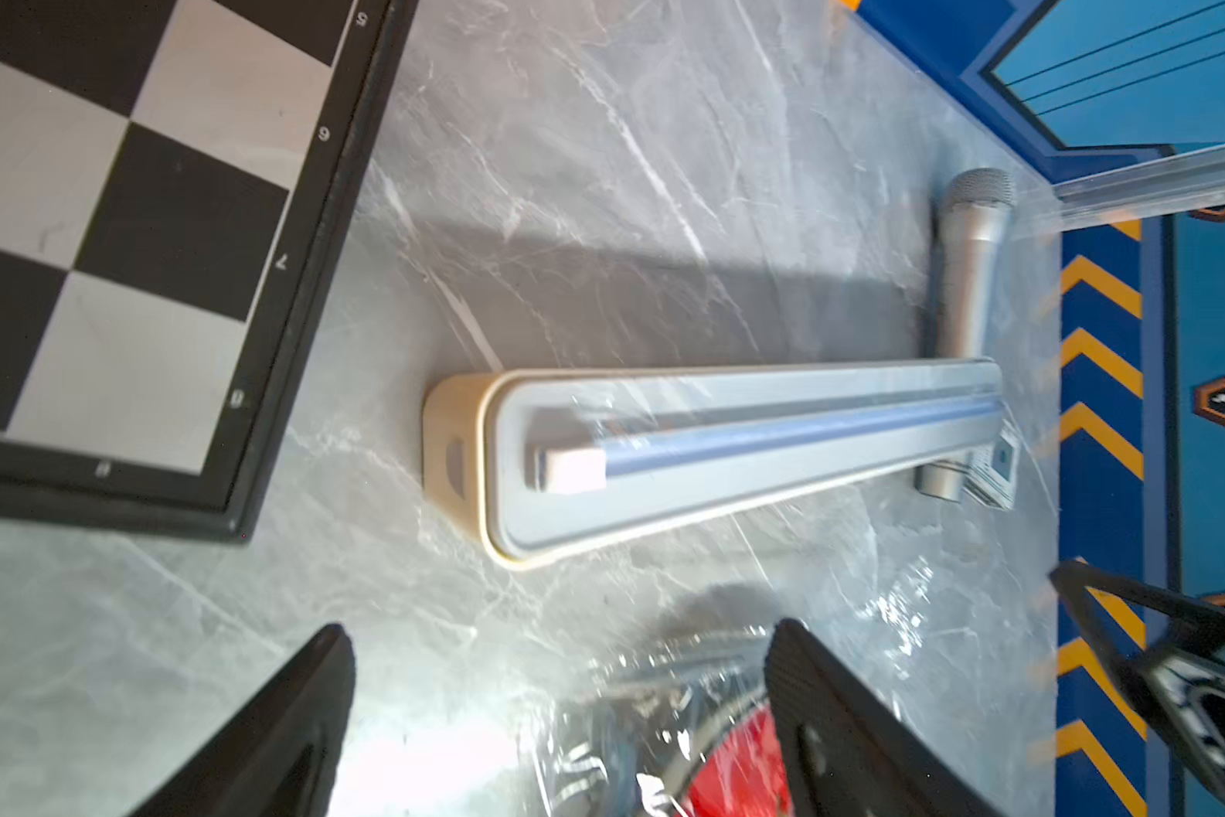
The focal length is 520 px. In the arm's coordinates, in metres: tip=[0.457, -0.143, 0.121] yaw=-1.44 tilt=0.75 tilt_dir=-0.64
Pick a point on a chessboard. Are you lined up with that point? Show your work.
Chessboard: at (120, 71)
Going straight down, the gripper lands at: (401, 516)
Gap right in the picture: about -0.075 m
Gap up in the picture: about 0.114 m
Picture right, in the arm's axes = (cos(yaw), sin(yaw)) = (cos(-1.44), sin(-1.44)) = (0.130, -0.991)
Picture up, in the arm's axes = (-sin(yaw), cos(yaw)) = (0.991, 0.130)
Move = gap right * picture right + gap up * picture up = -0.075 * (0.130, -0.991) + 0.114 * (0.991, 0.130) = (0.103, 0.089) m
Target = tip + move = (0.457, -0.143) + (0.103, 0.089) = (0.560, -0.054) m
Distance to move = sqrt(0.103^2 + 0.089^2) = 0.136 m
Lined up (within 0.02 m)? 0.136 >= 0.02, so no
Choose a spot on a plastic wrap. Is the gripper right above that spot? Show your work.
Plastic wrap: at (661, 751)
Going straight down, the gripper lands at: (401, 516)
Gap right in the picture: about 0.111 m
Gap up in the picture: about -0.108 m
Picture right, in the arm's axes = (cos(yaw), sin(yaw)) = (cos(-1.44), sin(-1.44)) = (0.130, -0.991)
Picture up, in the arm's axes = (-sin(yaw), cos(yaw)) = (0.991, 0.130)
Move = gap right * picture right + gap up * picture up = 0.111 * (0.130, -0.991) + (-0.108) * (0.991, 0.130) = (-0.093, -0.124) m
Target = tip + move = (0.457, -0.143) + (-0.093, -0.124) = (0.364, -0.267) m
Distance to move = sqrt((-0.093)^2 + (-0.124)^2) = 0.155 m
Lined up (within 0.02 m)? 0.155 >= 0.02, so no
